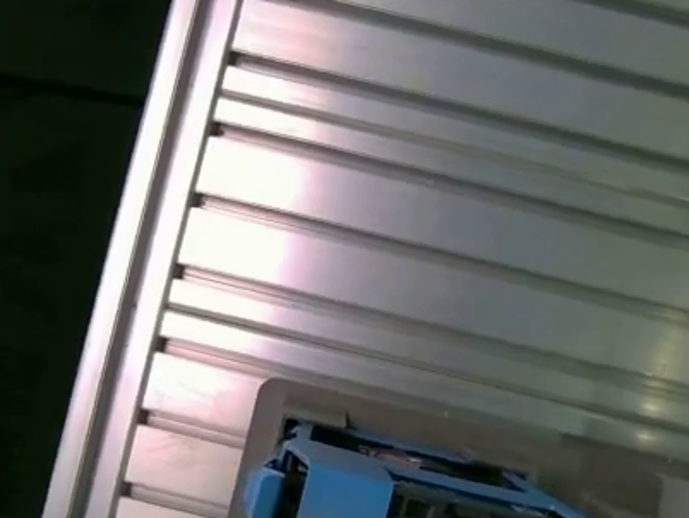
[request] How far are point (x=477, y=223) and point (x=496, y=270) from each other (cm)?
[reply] 2.7
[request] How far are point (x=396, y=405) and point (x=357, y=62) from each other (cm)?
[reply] 18.6
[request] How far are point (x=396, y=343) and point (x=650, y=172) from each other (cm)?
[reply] 16.6
